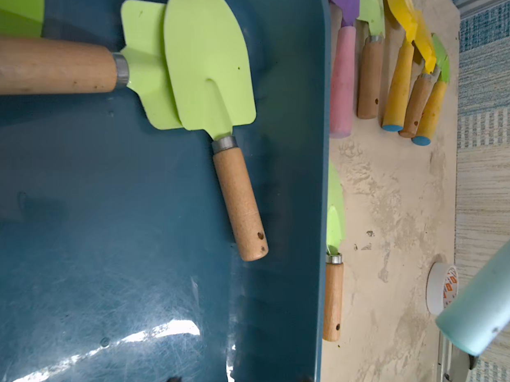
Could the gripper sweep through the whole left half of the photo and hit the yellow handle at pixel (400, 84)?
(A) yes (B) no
(B) no
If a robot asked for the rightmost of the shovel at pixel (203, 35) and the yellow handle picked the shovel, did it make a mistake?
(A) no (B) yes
(B) yes
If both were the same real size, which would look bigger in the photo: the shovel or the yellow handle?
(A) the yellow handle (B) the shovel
(B) the shovel
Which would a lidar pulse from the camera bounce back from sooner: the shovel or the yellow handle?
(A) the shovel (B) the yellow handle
(A) the shovel
